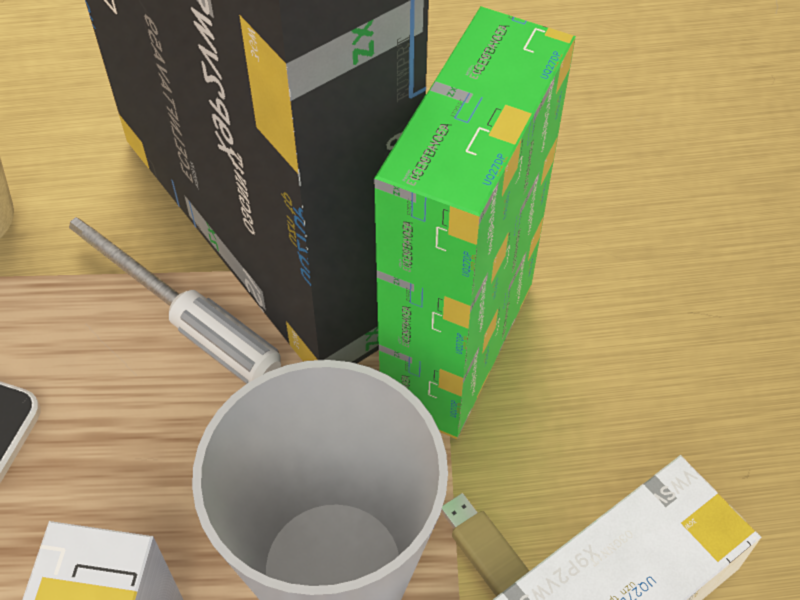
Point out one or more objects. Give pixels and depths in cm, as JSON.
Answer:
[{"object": "screwdriver", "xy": [195, 315], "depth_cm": 53.5}, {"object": "box", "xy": [467, 210], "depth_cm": 38.2}]

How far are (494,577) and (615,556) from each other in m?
0.05

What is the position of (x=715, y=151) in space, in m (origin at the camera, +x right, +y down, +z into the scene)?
(0.172, -0.081, 0.619)

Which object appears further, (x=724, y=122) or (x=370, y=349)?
(x=724, y=122)

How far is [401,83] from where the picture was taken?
0.41 m

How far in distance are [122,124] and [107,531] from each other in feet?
0.89

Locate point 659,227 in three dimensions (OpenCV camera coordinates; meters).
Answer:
(0.135, -0.038, 0.590)

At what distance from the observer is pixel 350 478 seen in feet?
1.58

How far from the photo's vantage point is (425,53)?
1.322 ft

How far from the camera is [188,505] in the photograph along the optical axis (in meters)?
0.50

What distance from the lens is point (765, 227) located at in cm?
59.1

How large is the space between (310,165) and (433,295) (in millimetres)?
70

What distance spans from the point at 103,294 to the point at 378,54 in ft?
0.79

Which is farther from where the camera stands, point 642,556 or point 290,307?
point 290,307

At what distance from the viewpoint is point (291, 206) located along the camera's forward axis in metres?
0.43

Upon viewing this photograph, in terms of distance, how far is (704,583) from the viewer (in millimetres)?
446

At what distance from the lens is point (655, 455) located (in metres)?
0.52

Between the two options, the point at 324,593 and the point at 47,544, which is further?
the point at 47,544
